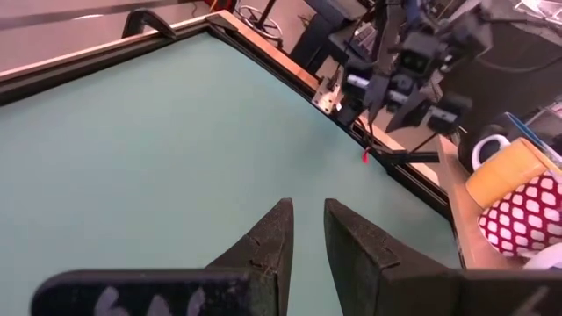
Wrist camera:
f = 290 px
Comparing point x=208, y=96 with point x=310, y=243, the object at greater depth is point x=208, y=96.
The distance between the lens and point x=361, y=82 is 46.5 centimetres.
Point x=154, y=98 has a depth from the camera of 41.6 centimetres.
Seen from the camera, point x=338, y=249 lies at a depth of 8.5 centimetres.
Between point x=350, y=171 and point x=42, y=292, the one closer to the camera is point x=42, y=292.
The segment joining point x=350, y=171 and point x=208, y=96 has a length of 31.4 centimetres.
